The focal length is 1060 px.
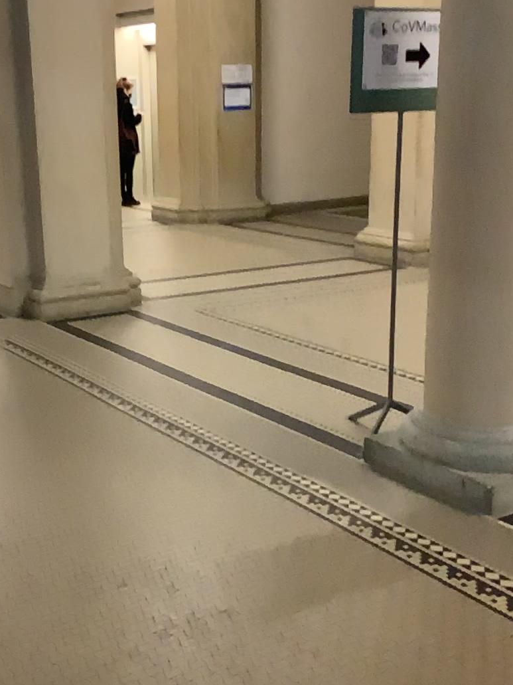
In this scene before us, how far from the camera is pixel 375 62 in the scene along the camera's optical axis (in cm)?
439

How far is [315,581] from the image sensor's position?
337 centimetres

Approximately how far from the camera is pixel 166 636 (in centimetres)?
302

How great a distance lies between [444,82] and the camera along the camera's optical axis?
3.95 m

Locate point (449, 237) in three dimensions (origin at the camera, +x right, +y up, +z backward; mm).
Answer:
(735, 400, -4101)

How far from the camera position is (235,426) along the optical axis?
4727 mm

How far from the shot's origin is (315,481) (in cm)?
416

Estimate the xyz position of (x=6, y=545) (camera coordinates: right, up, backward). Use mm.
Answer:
(-861, -703, -3588)

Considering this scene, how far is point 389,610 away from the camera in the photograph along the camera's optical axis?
3176 millimetres

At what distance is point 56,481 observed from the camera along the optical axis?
4.13 metres

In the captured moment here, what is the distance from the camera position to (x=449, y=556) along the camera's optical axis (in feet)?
11.6
